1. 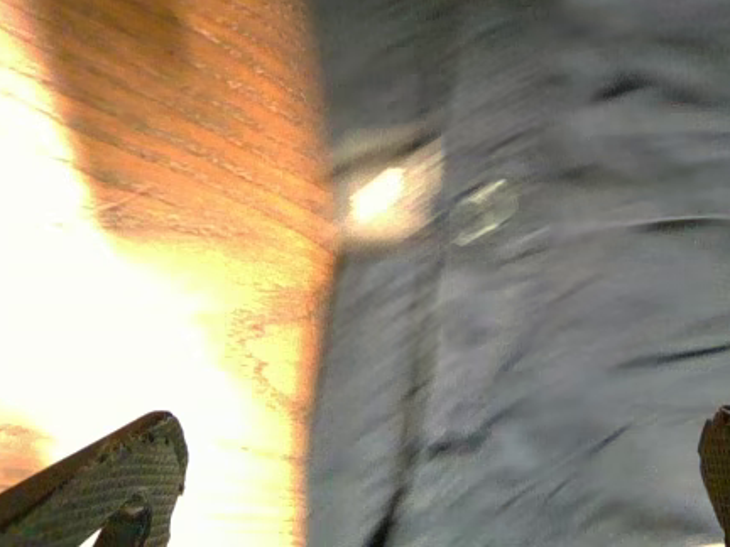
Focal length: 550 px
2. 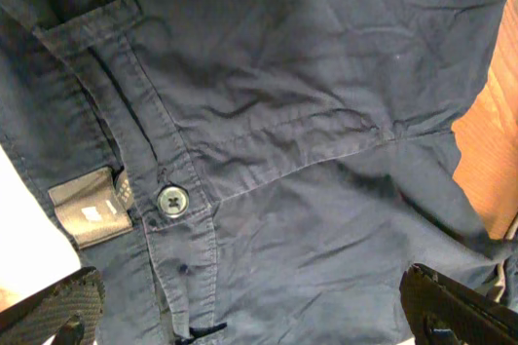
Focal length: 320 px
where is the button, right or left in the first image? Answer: right
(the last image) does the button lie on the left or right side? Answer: left
